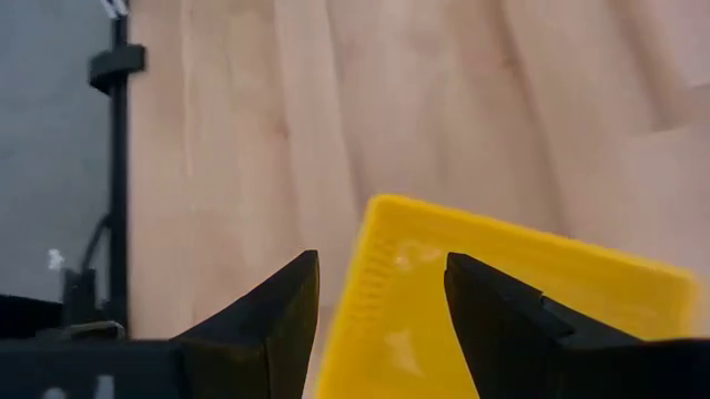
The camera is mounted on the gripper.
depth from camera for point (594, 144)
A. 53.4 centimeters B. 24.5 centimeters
B

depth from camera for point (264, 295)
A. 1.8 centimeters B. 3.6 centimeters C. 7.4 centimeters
C

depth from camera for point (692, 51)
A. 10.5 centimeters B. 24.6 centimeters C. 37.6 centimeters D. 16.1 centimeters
B

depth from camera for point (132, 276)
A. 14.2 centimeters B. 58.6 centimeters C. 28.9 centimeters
C

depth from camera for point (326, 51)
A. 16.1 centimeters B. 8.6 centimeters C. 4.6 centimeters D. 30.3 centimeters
D

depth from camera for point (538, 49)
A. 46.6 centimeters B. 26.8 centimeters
B

